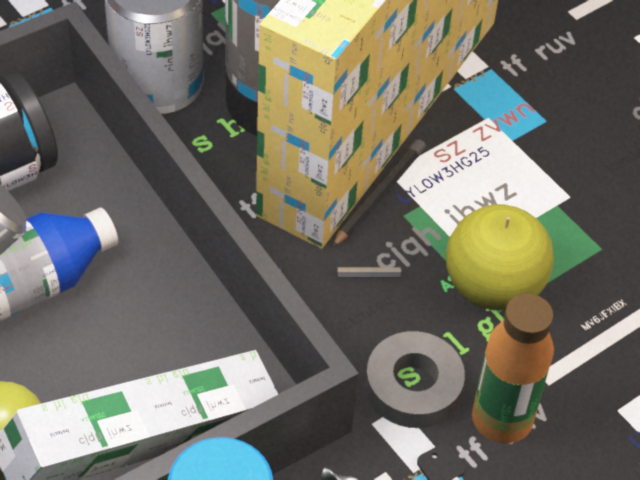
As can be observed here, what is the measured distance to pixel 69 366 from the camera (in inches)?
44.52

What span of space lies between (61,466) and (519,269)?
35.6 cm

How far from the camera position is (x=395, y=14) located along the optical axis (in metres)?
1.11

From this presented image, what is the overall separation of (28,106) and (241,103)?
6.82 inches

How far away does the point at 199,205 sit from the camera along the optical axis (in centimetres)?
115.0

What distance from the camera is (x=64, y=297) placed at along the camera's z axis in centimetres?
116.7

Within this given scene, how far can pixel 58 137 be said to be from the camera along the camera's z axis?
4.130 ft

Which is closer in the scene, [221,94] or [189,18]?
[189,18]

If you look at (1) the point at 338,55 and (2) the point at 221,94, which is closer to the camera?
(1) the point at 338,55

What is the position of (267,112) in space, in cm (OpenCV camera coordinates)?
(-3.7, -8.9, 112.4)

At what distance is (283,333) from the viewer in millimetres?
1107

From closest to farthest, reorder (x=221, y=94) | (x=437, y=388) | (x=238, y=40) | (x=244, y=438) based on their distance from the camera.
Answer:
(x=244, y=438) → (x=437, y=388) → (x=238, y=40) → (x=221, y=94)

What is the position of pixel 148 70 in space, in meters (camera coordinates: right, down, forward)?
(-0.132, -0.130, 1.236)

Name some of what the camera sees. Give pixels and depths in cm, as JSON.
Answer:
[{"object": "box", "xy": [129, 420], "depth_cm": 100.2}]

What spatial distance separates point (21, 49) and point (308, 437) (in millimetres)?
389

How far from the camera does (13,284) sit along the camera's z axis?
3.658 ft

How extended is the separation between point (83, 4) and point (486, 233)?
43.1 centimetres

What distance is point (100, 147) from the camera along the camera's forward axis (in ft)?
4.12
